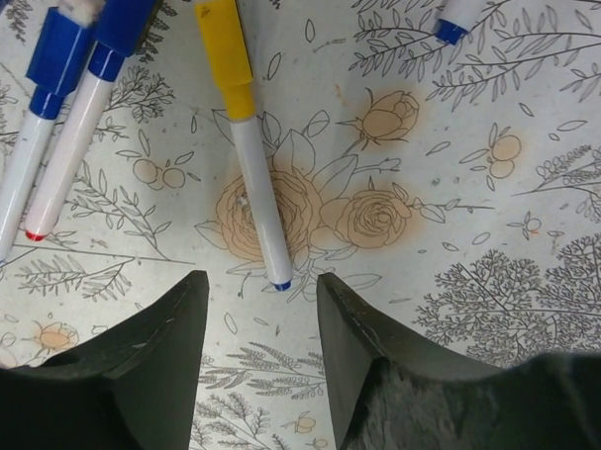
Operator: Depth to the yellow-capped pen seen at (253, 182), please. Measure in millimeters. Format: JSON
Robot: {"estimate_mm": 151}
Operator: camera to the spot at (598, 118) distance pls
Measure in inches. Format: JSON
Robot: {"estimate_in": 6.1}
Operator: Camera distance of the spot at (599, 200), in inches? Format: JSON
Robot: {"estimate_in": 6.8}
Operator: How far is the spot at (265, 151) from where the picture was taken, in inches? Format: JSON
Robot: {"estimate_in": 6.0}
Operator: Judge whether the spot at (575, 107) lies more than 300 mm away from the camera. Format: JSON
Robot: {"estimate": false}
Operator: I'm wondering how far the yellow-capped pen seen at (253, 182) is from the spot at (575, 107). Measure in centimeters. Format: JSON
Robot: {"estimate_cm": 11.3}
